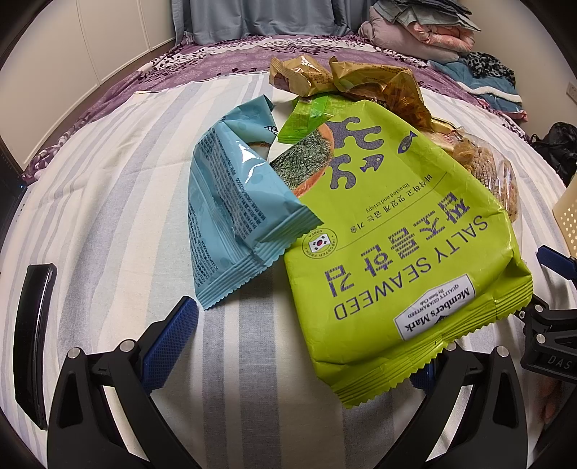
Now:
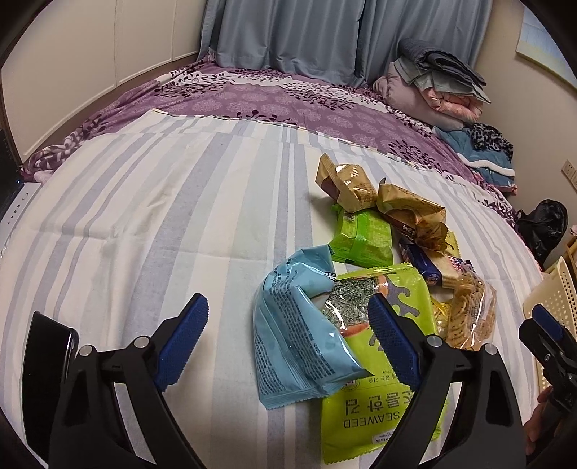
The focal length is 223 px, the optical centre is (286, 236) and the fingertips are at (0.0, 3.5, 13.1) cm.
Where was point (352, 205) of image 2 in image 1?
[304, 87]
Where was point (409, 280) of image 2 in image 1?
[355, 109]
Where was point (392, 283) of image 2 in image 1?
[334, 122]
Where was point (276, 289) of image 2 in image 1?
[203, 137]
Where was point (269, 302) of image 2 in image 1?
[198, 156]
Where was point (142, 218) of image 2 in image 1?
[112, 156]
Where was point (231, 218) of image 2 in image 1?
[190, 134]
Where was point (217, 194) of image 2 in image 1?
[180, 122]
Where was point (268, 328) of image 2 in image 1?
[197, 188]
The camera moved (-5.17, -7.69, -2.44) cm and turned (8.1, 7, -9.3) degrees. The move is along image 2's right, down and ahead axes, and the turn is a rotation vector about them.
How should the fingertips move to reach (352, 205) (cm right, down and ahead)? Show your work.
Match in image 1: (304, 87)
Lens distortion: too large to triangulate
Depth ≈ 21.1 cm
Right of the camera ≈ 6.6 cm
Down from the camera ≈ -3.1 cm
From the fingertips = (right, down, depth) - fingertips = (6.6, -3.1, 21.1) - (0.0, 3.5, 13.1) = (6.6, -6.6, 8.0) cm
Would the fingertips close on that exact spot? no
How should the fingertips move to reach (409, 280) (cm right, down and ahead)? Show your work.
Match in image 1: (355, 109)
Lens distortion: too large to triangulate
Depth ≈ 14.5 cm
Right of the camera ≈ 9.1 cm
Down from the camera ≈ 3.3 cm
From the fingertips = (right, down, depth) - fingertips = (9.1, 3.3, 14.5) - (0.0, 3.5, 13.1) = (9.1, -0.2, 1.4) cm
Would the fingertips close on that exact spot? no
